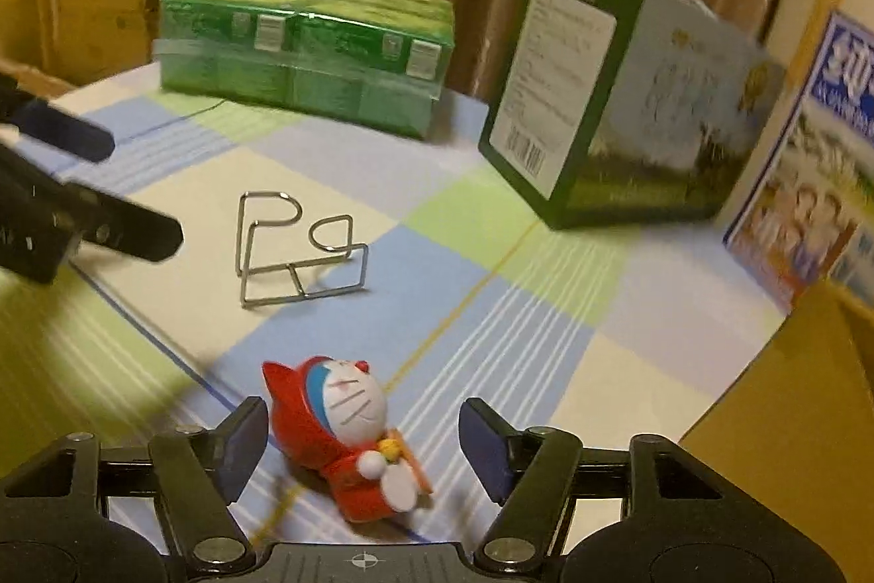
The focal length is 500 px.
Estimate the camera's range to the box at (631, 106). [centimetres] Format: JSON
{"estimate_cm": 29.6}
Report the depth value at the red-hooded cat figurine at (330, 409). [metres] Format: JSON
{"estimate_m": 0.166}
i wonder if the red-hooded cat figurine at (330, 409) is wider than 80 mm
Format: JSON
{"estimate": false}
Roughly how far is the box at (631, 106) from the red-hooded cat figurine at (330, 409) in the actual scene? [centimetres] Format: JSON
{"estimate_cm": 29.2}
